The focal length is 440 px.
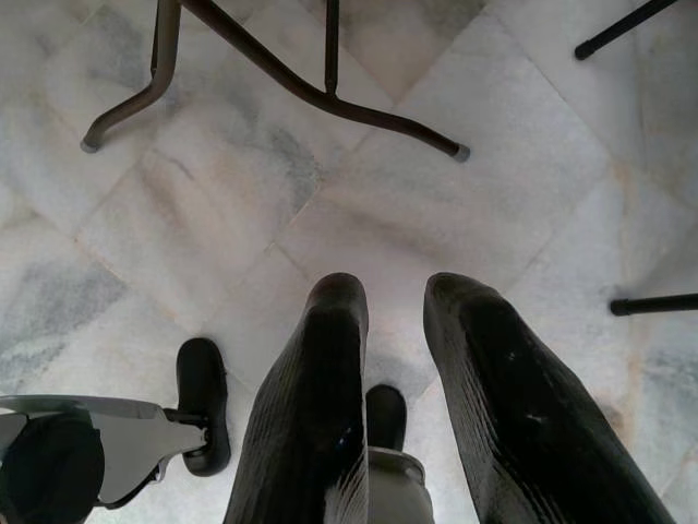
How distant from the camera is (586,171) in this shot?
69.3cm

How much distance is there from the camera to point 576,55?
730 millimetres

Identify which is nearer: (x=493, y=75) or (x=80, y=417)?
(x=80, y=417)

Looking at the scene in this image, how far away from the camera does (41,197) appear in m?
0.745

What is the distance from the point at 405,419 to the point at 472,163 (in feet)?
1.340

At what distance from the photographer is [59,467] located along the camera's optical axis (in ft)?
1.030

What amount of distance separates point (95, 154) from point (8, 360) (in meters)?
0.363

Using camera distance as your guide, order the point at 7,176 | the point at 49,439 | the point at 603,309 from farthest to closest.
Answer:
the point at 7,176 > the point at 603,309 > the point at 49,439

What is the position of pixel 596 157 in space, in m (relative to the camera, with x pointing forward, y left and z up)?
(0.697, -0.390, 0.161)

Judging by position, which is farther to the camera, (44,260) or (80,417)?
(44,260)

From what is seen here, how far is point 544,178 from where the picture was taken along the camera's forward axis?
2.278 ft

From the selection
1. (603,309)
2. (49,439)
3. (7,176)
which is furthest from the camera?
(7,176)

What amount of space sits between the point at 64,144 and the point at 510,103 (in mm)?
765

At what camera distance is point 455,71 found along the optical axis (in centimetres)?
73.6

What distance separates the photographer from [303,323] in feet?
0.244

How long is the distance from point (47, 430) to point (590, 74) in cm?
85.2

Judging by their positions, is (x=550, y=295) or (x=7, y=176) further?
(x=7, y=176)

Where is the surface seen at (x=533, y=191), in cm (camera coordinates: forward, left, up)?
(69.1, -28.8, 10.6)

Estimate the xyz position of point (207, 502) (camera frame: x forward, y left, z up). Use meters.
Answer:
(0.645, 0.211, -0.358)

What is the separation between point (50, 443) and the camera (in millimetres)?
311

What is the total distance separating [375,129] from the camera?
0.723 metres

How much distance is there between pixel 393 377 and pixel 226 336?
0.865ft

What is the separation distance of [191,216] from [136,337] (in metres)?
0.210
